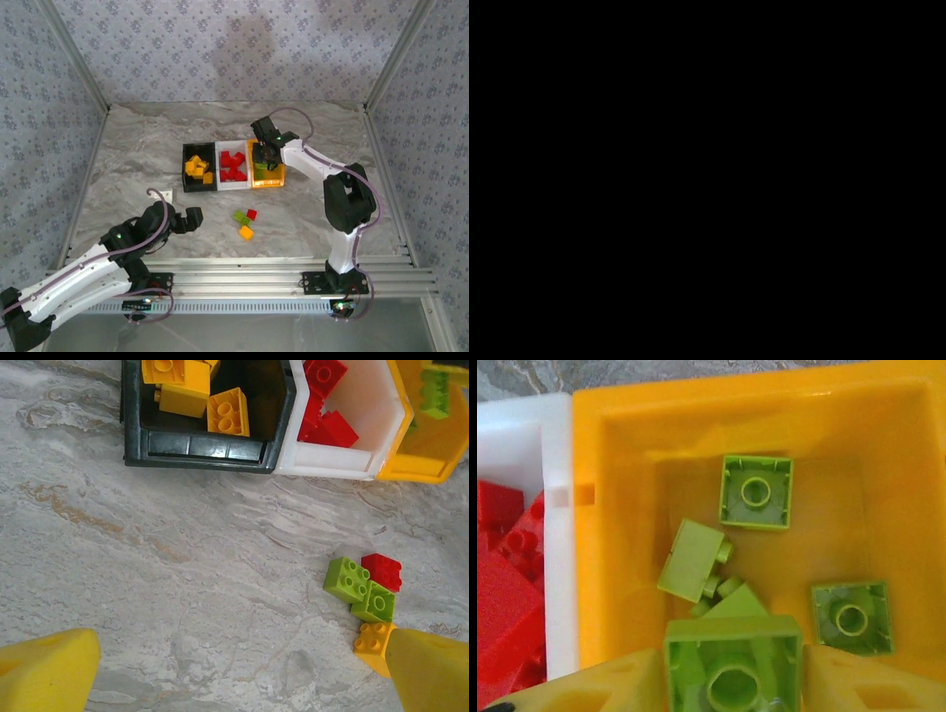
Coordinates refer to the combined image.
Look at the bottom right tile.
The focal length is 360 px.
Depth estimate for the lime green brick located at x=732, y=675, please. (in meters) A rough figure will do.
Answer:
The camera is 0.09 meters from the lime green brick located at x=732, y=675.
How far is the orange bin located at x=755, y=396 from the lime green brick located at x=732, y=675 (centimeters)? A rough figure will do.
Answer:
Roughly 8 centimeters in a straight line.
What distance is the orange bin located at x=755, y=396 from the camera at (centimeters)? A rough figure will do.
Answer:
Depth: 11 centimeters.
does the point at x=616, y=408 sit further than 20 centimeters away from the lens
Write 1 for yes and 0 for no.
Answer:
0
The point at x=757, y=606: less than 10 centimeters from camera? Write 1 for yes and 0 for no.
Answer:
0
